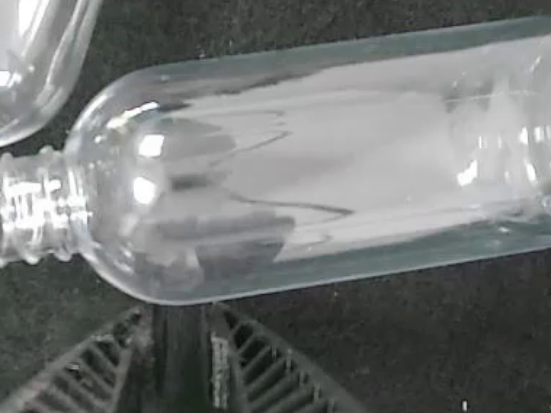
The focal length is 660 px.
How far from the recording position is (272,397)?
0.106 m

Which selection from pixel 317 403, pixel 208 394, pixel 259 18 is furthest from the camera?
pixel 259 18

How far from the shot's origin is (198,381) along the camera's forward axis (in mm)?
130

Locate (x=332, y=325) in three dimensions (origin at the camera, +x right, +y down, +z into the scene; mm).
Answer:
(12, 26, 144)

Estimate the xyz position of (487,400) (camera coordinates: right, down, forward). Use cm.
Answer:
(4.6, 4.2, 14.5)

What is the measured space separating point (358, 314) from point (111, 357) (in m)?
0.057

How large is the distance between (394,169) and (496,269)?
1.75 inches

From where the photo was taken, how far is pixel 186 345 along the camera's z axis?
13.1 centimetres

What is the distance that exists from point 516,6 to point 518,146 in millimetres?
50

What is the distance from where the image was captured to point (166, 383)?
0.130 metres

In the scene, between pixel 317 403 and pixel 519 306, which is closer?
pixel 317 403

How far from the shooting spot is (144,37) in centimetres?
14.6

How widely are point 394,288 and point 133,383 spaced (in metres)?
0.063

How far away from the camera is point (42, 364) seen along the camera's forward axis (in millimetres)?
134

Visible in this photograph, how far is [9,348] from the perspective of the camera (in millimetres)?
134

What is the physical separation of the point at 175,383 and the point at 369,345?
4.3 centimetres

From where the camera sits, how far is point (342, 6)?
0.153m

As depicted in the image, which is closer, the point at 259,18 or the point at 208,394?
the point at 208,394

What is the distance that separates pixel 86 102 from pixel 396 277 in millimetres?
78

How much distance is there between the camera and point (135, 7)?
14.7 cm

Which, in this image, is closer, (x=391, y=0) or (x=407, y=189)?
(x=407, y=189)

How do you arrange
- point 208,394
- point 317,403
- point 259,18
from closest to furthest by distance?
point 317,403
point 208,394
point 259,18

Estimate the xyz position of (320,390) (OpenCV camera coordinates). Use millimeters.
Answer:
(7, 30, 107)
